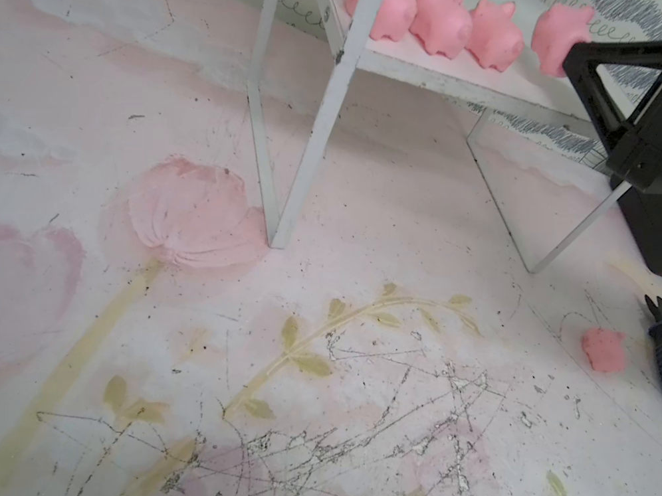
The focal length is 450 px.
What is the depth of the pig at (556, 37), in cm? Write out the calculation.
Physical span: about 3.0 cm
Opposite edges: (533, 34), (581, 42)
Apparent span = sqrt((581 - 533)^2 + (42 - 34)^2) = 49 px
Depth = focal length * physical span / apparent span = 450 * 3.0 / 49 = 27.6 cm
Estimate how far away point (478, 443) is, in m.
0.34
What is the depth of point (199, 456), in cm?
25.6
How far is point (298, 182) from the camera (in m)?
0.30
